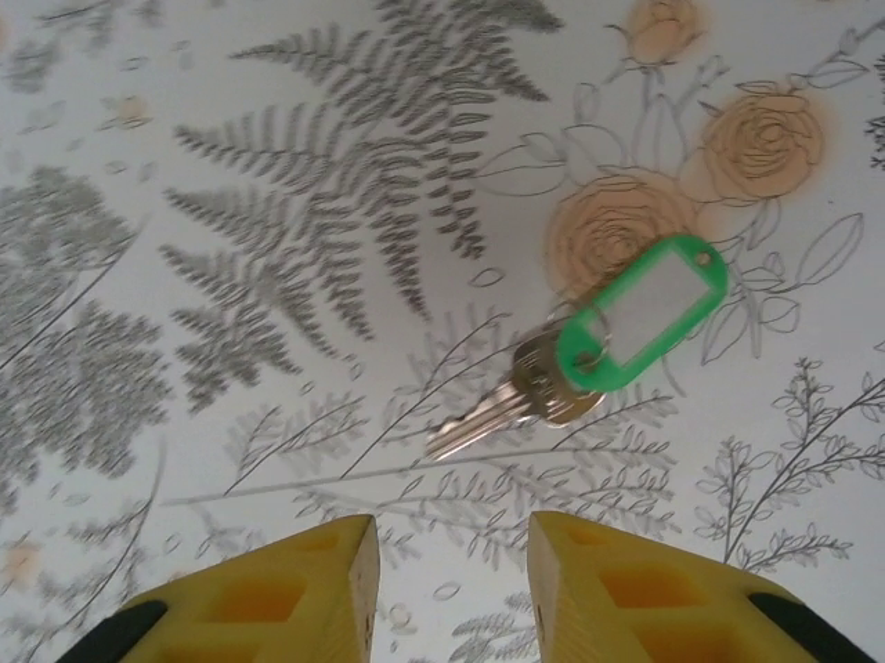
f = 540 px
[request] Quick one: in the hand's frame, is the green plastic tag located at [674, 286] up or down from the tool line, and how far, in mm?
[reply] up: 24 mm
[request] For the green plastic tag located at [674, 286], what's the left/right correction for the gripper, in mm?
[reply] right: 57 mm
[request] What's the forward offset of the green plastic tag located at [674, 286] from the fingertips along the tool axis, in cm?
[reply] 5.9 cm
